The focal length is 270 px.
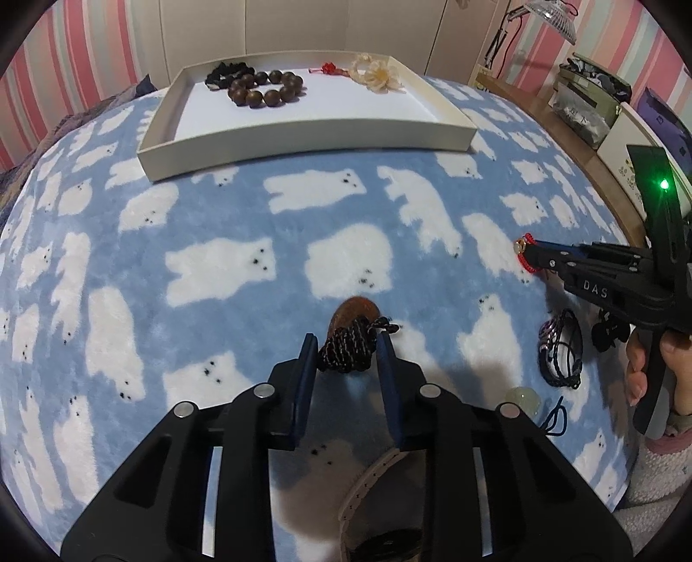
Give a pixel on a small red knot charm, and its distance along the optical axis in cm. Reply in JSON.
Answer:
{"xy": [328, 68], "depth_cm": 30.0}

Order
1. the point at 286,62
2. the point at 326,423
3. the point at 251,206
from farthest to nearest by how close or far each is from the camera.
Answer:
the point at 286,62 > the point at 251,206 > the point at 326,423

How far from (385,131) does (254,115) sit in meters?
0.140

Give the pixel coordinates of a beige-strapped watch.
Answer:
[380,510]

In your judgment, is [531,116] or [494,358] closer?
[494,358]

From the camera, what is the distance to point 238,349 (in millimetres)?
132

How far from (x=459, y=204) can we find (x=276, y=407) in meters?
0.213

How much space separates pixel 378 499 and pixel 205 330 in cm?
13.3

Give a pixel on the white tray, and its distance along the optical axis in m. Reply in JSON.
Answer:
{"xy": [302, 138], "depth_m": 0.197}

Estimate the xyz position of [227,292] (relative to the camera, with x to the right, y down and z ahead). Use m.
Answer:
(-0.069, 0.009, 0.146)

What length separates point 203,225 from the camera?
16.5 centimetres

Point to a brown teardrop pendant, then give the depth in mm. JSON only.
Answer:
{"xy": [351, 308], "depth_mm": 145}

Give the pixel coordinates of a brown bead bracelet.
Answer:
(266, 88)

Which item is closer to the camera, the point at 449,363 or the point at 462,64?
the point at 449,363

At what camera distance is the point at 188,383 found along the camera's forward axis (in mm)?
118

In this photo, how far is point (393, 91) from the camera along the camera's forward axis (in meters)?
0.309

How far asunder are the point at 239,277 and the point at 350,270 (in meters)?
0.068

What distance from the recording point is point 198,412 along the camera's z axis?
0.063m

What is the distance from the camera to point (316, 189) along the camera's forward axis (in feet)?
0.635

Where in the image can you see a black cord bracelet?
(560, 350)

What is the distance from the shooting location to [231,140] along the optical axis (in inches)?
6.87

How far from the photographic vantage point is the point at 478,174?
24.4 cm

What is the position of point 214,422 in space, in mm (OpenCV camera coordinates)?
(-40, 44, 65)
